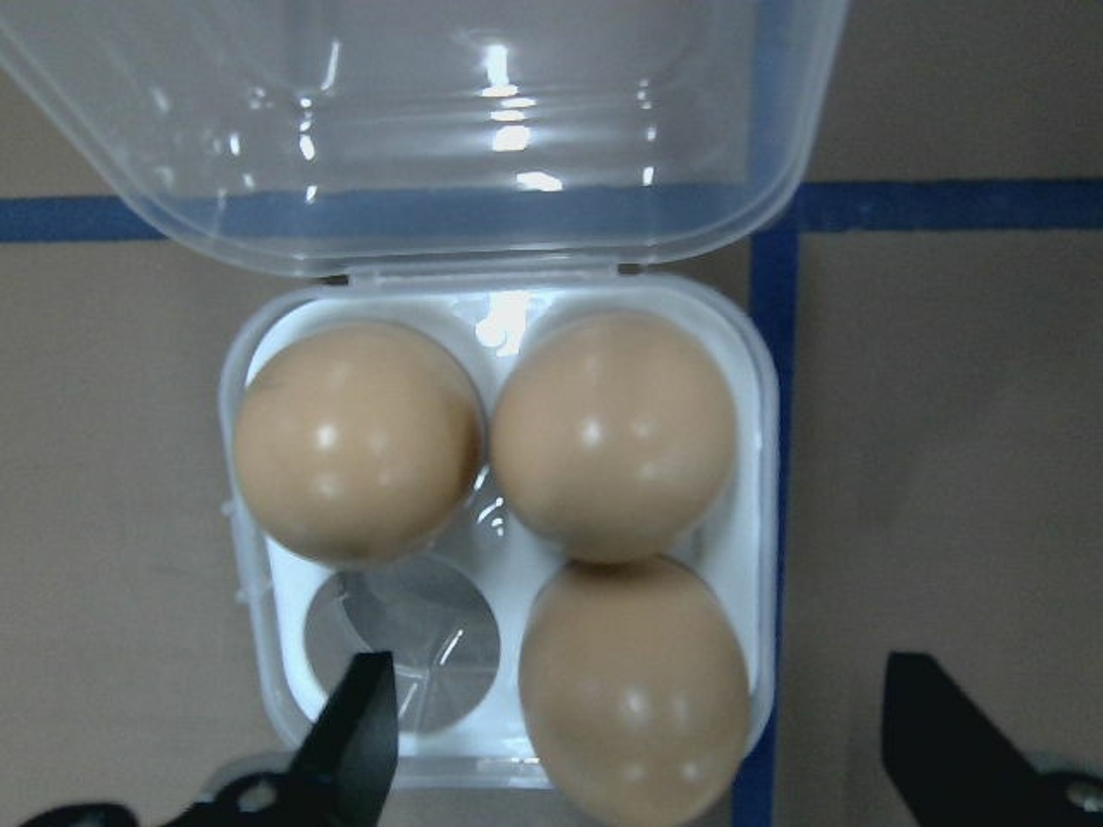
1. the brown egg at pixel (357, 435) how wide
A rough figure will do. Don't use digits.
Four centimetres
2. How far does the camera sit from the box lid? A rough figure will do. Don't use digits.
Seventeen centimetres
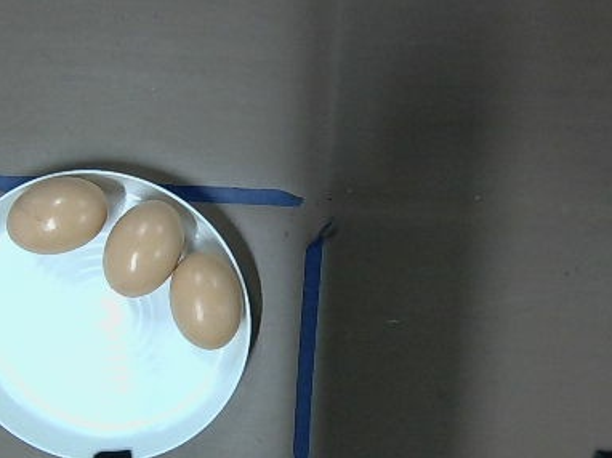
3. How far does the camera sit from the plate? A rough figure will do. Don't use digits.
Forty-six centimetres
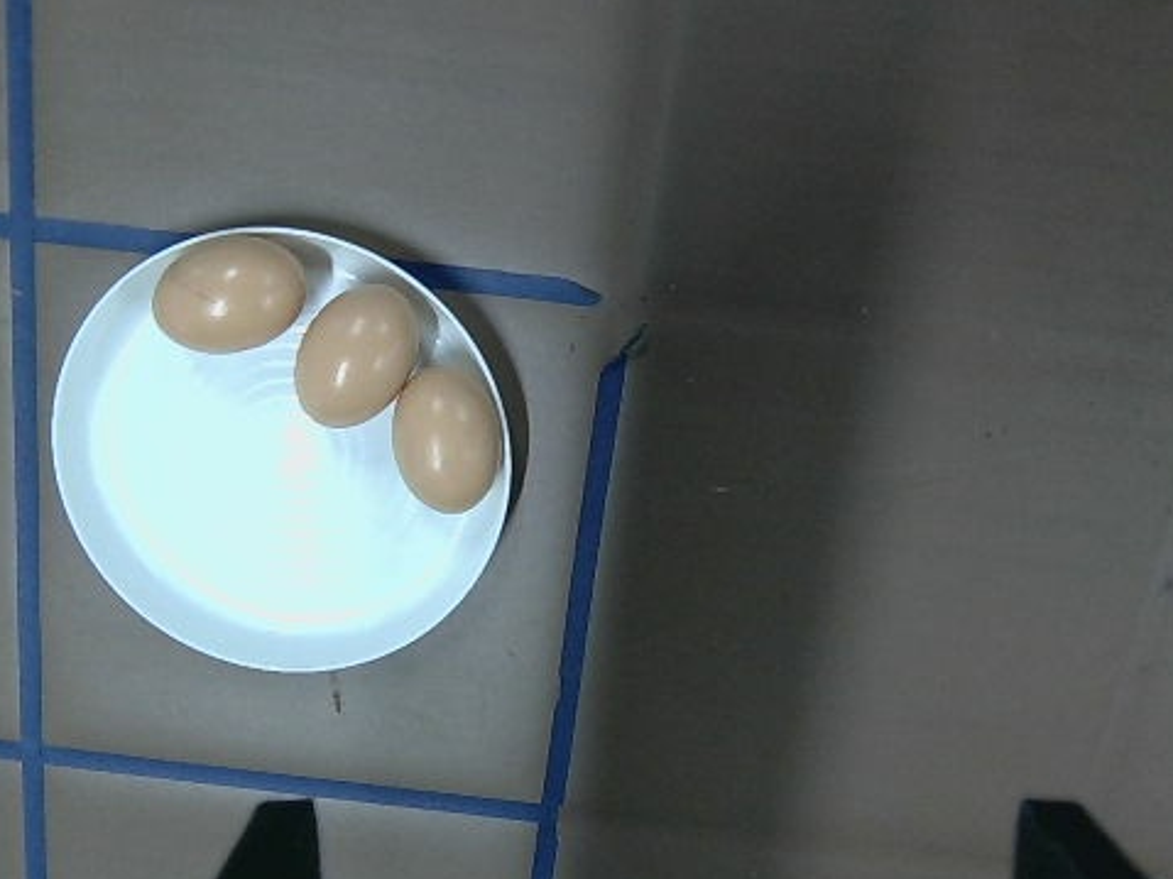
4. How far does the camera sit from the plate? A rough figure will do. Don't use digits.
Forty-seven centimetres
